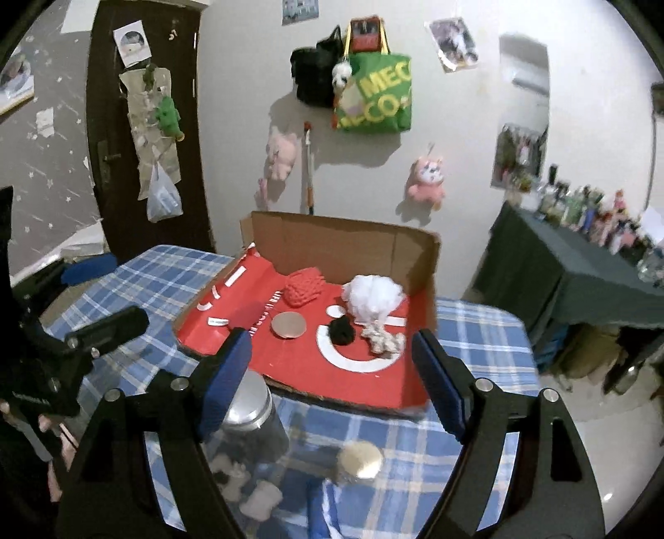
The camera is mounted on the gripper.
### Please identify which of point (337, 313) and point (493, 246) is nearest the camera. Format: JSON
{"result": "point (337, 313)"}

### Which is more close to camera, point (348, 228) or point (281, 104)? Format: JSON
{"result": "point (348, 228)"}

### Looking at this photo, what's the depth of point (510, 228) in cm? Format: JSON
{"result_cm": 95.3}

